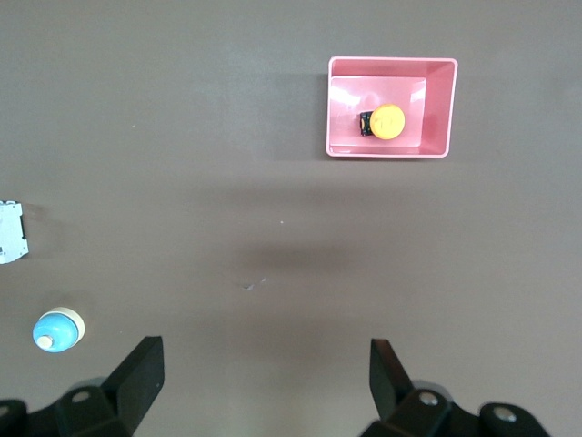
<question>To get the yellow cap at pixel (386, 120) farther from the gripper, should someone slide it left or right in the camera image?</question>
<answer>Right.</answer>
<question>Hit the yellow cap at pixel (386, 120) from its left side, as seen in the image: would it move toward the picture's middle?</question>
<answer>No.</answer>
<question>Suppose the arm on whichever side of the frame is closer handles the pink bin at pixel (416, 84). Is that the right-side arm?</question>
<answer>Yes.</answer>
<question>If I flick the pink bin at pixel (416, 84) sideways toward whichever left-or-right border of the image is farthest, does it go right or left?</question>
<answer>Left.</answer>
